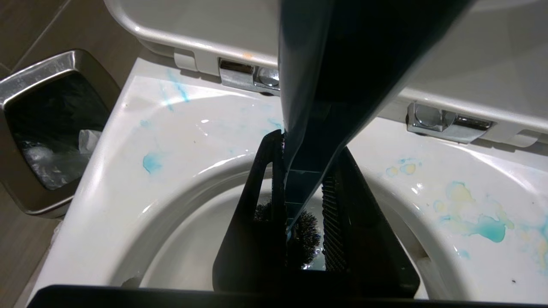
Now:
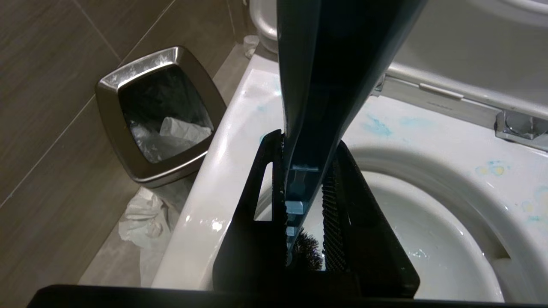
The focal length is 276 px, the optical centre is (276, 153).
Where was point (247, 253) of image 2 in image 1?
on the gripper
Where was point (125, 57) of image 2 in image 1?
[14, 67]
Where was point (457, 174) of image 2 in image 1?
[368, 177]
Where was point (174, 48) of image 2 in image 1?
[71, 52]
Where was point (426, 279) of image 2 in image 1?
hidden
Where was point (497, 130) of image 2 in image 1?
[408, 123]
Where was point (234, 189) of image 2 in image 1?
[112, 225]
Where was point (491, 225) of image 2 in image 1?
[409, 227]
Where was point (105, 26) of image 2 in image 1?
out of view
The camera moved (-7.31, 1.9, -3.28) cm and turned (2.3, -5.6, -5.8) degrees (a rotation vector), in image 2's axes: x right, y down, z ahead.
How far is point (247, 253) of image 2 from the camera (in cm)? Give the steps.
In image 1: it moves with the camera, so can't triangulate
Depth by eye ~ 7.4 cm
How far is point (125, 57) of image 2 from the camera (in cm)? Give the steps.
In image 1: (14, 67)
Lens distortion: small
Without the rotation = (14, 67) rotated by (-2.3, 5.6, 5.8) degrees = (72, 63)
Parallax in x = 72 - 125 = -53 px
Pixels from centre = 72 - 276 = -204 px
Depth = (focal length * move right - pixels from centre * move ahead) / parallax = (276 * (-7.31) - (-204) * (-3.28)) / (-53) = (-2017.56 - 669.12) / (-53) = -2686.68 / (-53) = 50.7 cm
